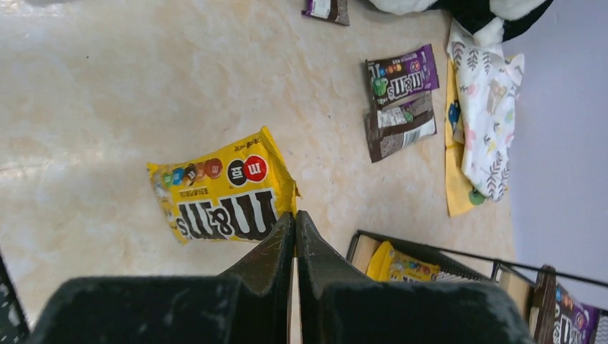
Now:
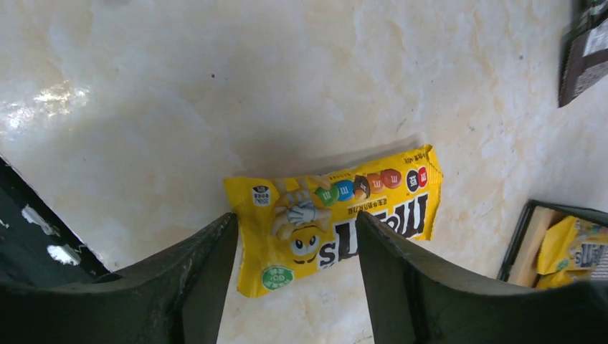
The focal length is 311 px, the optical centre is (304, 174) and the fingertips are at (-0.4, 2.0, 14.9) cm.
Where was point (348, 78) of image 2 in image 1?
[185, 87]
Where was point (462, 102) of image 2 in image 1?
[280, 131]
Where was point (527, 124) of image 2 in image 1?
[343, 166]
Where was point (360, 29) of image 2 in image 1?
[197, 64]
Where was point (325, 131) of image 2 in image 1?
[163, 114]
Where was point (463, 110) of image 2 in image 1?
[281, 137]
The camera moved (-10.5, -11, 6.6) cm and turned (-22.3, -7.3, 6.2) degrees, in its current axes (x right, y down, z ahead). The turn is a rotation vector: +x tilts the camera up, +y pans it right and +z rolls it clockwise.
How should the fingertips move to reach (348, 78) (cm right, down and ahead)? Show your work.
Same point in image 1: (185, 87)
Lens distortion: small
Without the rotation = (185, 87) rotated by (22.3, 7.3, -6.2) degrees = (193, -45)
Disparity in x = 193 − 348 = -155 px
Pixels from centre = 193 − 304 = -111 px
Depth = (focal length × move right − pixels from centre × move ahead) / disparity = (311 × (-10.5) − (-111) × 6.6) / (-155) = (-3265.5 − (-732.6)) / (-155) = -2532.9 / (-155) = 16.3 cm
Right of the camera = (x − centre x) × depth / focal length = (348 − 304) × 16.3 / 311 = 2.3 cm
Down from the camera = (y − centre y) × depth / focal length = (78 − 174) × 16.3 / 311 = -5.0 cm
From the fingertips = (right, down, depth) − fingertips = (2.3, -5.0, 16.3) − (-0.4, 2.0, 14.9) = (2.7, -7.0, 1.4) cm
Between the fingers? no
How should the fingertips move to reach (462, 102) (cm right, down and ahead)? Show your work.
Same point in image 1: (280, 131)
Lens distortion: small
Without the rotation = (280, 131) rotated by (22.3, 7.3, -6.2) degrees = (307, -5)
Disparity in x = 307 − 462 = -155 px
Pixels from centre = 307 − 304 = 3 px
Depth = (focal length × move right − pixels from centre × move ahead) / disparity = (311 × (-10.5) − 3 × 6.6) / (-155) = (-3265.5 − 19.8) / (-155) = -3285.3 / (-155) = 21.2 cm
Right of the camera = (x − centre x) × depth / focal length = (462 − 304) × 21.2 / 311 = 10.8 cm
Down from the camera = (y − centre y) × depth / focal length = (102 − 174) × 21.2 / 311 = -4.9 cm
From the fingertips = (right, down, depth) − fingertips = (10.8, -4.9, 21.2) − (-0.4, 2.0, 14.9) = (11.2, -6.9, 6.3) cm
Between the fingers? no
